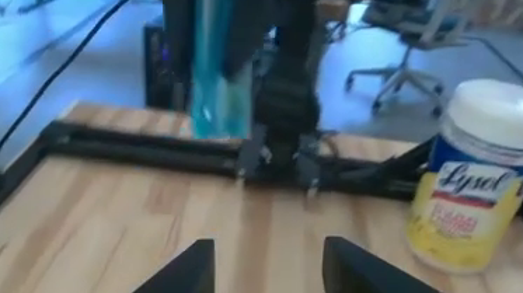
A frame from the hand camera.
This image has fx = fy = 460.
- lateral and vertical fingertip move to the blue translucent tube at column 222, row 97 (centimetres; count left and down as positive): (1.4, -2.4)
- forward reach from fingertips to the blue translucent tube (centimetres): 7.0
